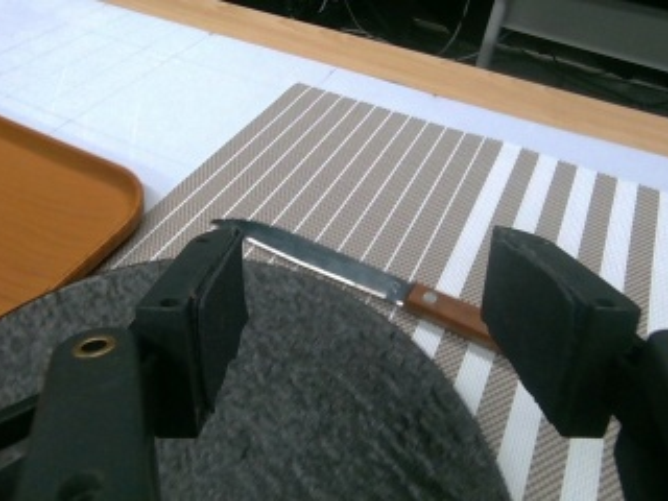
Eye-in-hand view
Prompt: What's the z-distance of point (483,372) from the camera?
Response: approximately 18.6 cm

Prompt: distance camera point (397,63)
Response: approximately 37.7 cm

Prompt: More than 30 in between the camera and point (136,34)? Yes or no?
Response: no

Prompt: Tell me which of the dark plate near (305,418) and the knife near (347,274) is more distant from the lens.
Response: the knife

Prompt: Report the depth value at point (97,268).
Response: approximately 21.5 cm

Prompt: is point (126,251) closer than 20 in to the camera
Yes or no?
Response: yes

